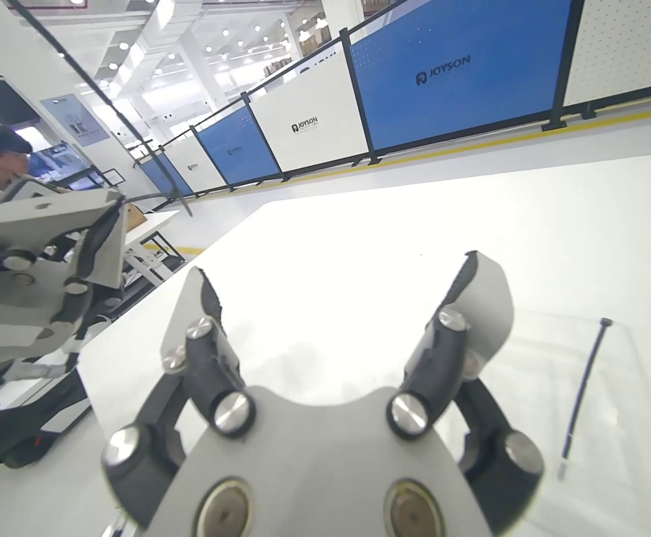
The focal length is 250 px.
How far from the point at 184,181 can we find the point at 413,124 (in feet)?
10.983

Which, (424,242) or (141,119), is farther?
(141,119)

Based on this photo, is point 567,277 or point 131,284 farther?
point 131,284

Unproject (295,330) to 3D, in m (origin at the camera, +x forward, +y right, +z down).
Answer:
(0.297, -0.041, 0.091)

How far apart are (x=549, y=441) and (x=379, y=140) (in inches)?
96.01

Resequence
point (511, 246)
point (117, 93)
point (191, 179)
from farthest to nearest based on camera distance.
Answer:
1. point (117, 93)
2. point (191, 179)
3. point (511, 246)

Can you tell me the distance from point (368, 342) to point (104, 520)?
4.770 ft

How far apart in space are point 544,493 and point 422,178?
6.119 ft

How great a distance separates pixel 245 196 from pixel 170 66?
4323mm

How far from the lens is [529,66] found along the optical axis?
150.3 centimetres

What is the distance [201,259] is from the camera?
0.576 metres

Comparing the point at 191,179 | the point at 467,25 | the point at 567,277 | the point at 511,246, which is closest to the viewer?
the point at 567,277

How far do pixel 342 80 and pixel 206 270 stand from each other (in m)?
2.194

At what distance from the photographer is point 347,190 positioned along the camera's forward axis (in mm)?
1997

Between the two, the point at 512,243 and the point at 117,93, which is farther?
the point at 117,93

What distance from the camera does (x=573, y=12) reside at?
1.245 meters

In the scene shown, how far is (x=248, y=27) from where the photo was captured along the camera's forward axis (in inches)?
181.45

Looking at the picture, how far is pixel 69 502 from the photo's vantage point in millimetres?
963

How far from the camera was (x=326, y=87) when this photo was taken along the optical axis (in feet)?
6.763

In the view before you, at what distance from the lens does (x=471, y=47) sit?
1.554 m

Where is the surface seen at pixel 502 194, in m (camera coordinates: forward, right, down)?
(0.340, 0.257, -0.098)

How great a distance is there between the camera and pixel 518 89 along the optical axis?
160.1 cm

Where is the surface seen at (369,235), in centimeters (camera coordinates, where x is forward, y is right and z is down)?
(39.3, 7.0, -4.1)
